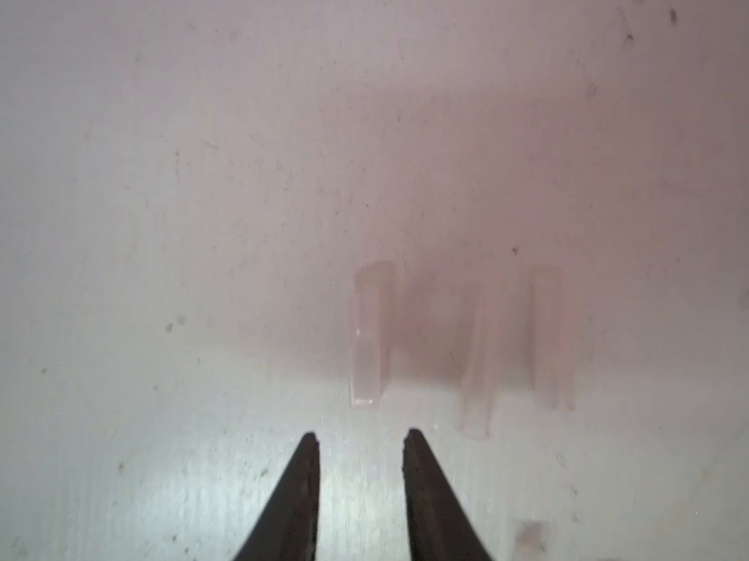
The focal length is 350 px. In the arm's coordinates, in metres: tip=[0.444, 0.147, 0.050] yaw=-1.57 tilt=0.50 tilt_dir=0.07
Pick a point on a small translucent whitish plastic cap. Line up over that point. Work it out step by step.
Small translucent whitish plastic cap: pixel (370, 304)
Spot straight below the gripper: (371, 397)
Gap right in the image ≈ 0.000 m
Gap up in the image ≈ 0.033 m
Image right, in the arm's axes = (cos(yaw), sin(yaw)) = (cos(-1.57), sin(-1.57)) = (0.001, -1.000)
Image up, in the arm's axes = (-sin(yaw), cos(yaw)) = (1.000, 0.001)
Move = gap right · image right + gap up · image up = 0.000 · (0.001, -1.000) + 0.033 · (1.000, 0.001) = (0.033, 0.000) m
Target = tip + move = (0.444, 0.147) + (0.033, 0.000) = (0.477, 0.147) m
Distance to move = √(0.033² + 0.000²) = 0.033 m
Lined up before moving (within 0.02 m)? 0.033 ≥ 0.02, so no
